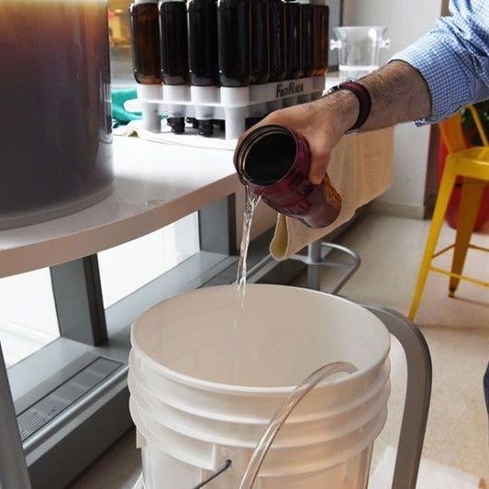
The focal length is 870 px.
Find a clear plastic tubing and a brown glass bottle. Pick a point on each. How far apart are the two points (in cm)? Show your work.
Clear plastic tubing: pixel (285, 415), depth ≈ 92.6 cm
Brown glass bottle: pixel (321, 38), depth ≈ 178.6 cm
Difference across the image ≈ 61.2 cm
Depth difference = 178.6 - 92.6 = 86.0 cm
Distance = sqrt(difference across the image^2 + depth difference^2) = sqrt(61.2^2 + 86.0^2) = 105.6 cm
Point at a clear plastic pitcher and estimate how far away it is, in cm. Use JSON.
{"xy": [359, 50], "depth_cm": 259.7}
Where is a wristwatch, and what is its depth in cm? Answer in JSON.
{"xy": [361, 99], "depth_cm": 118.0}
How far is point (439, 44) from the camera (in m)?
1.34
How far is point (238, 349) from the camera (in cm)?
122.2
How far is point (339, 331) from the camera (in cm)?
116.7
